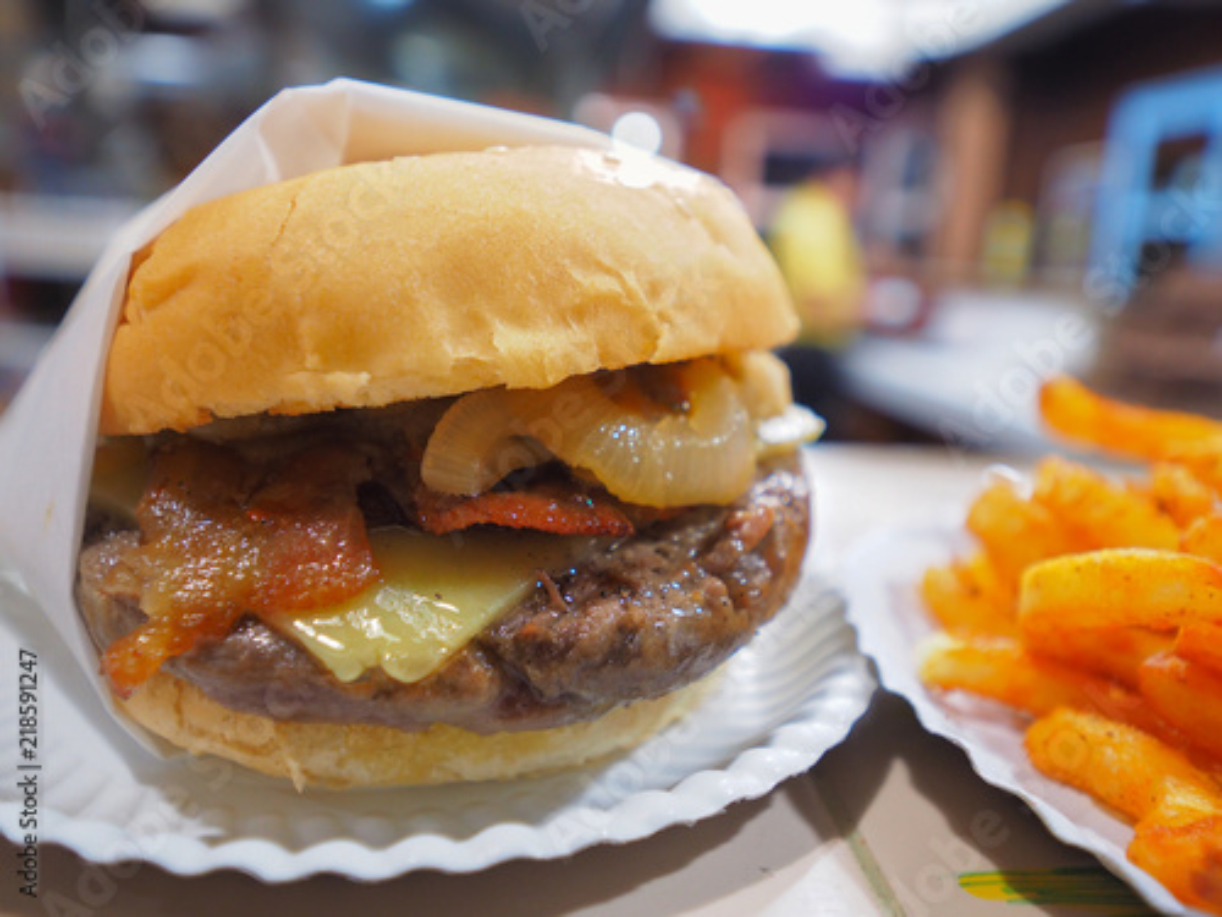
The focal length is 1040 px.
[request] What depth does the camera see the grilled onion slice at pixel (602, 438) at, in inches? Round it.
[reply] 6 inches
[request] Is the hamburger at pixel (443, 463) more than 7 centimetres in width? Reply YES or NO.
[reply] YES
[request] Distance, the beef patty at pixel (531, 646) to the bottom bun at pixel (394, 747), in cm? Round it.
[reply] 3 centimetres
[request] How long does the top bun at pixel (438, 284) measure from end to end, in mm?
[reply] 95 millimetres
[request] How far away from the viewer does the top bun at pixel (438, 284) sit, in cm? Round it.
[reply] 15 centimetres
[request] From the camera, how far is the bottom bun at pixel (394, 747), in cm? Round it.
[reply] 16 centimetres
